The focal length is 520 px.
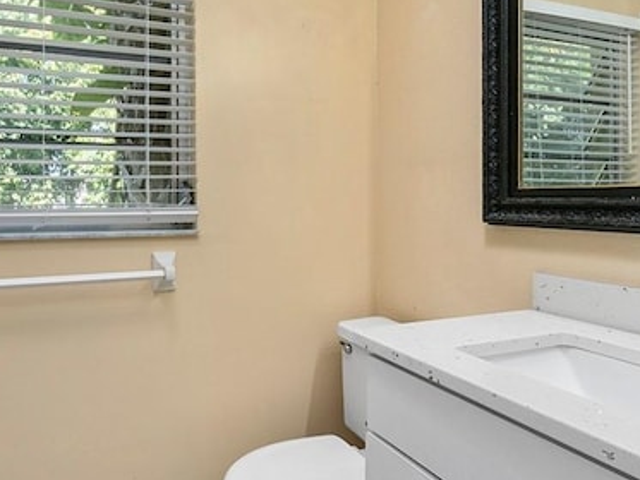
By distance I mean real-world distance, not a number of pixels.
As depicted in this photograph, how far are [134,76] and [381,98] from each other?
2.82 feet

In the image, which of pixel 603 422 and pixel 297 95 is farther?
pixel 297 95

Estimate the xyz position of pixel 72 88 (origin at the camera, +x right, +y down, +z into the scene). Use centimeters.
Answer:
(-71, -44, 141)

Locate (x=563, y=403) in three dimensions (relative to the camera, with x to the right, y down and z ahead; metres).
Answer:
(0.32, 0.22, 0.74)

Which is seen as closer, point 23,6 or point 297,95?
point 23,6

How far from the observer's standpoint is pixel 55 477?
1.44m

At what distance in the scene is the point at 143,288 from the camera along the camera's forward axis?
1.53 metres

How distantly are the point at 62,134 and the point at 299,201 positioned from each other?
768 millimetres

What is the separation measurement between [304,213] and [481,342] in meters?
0.87

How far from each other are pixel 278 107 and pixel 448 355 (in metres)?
1.06

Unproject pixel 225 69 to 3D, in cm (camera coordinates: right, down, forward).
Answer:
(-30, -54, 160)

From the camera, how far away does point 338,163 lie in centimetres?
183

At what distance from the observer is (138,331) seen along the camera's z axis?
1.53m

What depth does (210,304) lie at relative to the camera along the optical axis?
1627mm

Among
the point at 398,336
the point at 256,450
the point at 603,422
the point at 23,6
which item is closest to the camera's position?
the point at 603,422

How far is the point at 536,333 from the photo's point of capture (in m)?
1.12

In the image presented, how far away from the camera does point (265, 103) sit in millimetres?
1676

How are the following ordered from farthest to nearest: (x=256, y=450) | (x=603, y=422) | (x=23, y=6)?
1. (x=256, y=450)
2. (x=23, y=6)
3. (x=603, y=422)

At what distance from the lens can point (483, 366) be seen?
88 centimetres

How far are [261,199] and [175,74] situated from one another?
0.48 meters

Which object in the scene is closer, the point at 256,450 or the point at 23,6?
the point at 23,6

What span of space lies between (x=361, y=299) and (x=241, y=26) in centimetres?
102

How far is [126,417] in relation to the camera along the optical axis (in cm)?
152
